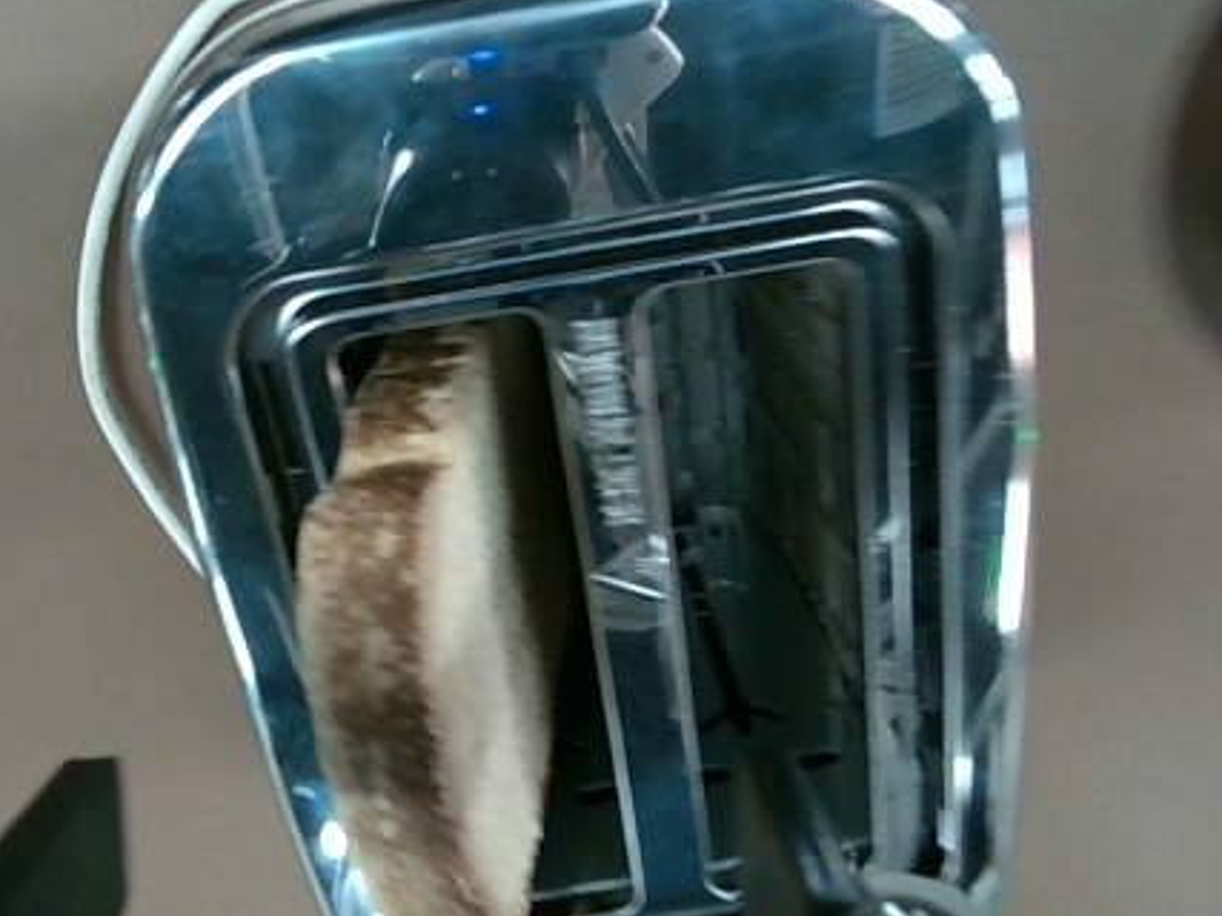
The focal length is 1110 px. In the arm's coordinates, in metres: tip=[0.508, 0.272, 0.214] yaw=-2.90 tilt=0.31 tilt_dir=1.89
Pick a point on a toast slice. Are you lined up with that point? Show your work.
Toast slice: at (430, 642)
Going straight down, the gripper lands at: (437, 783)
Offset right in the picture ≈ 0.000 m
Offset up in the picture ≈ 0.020 m
Picture right, in the arm's axes = (cos(yaw), sin(yaw)) = (cos(-2.90), sin(-2.90)) = (-0.971, -0.239)
Picture up, in the arm's axes = (-sin(yaw), cos(yaw)) = (0.239, -0.971)
Move = offset right · picture right + offset up · picture up = 0.000 · (-0.971, -0.239) + 0.020 · (0.239, -0.971) = (0.005, -0.019) m
Target = tip + move = (0.508, 0.272) + (0.005, -0.019) = (0.513, 0.253) m
Length of the move = √(0.005² + (-0.019)²) = 0.01965 m
Lined up (within 0.02 m)? 0.01965 < 0.02, so yes
